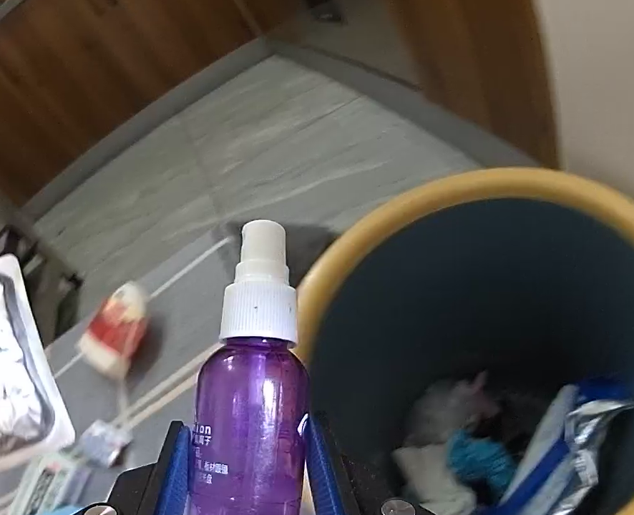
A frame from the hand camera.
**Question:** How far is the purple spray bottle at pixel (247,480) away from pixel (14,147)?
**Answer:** Around 178.8 centimetres.

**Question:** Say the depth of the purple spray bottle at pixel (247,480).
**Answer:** The depth is 9.7 centimetres.

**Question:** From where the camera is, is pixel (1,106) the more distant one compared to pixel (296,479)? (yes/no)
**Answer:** Yes.

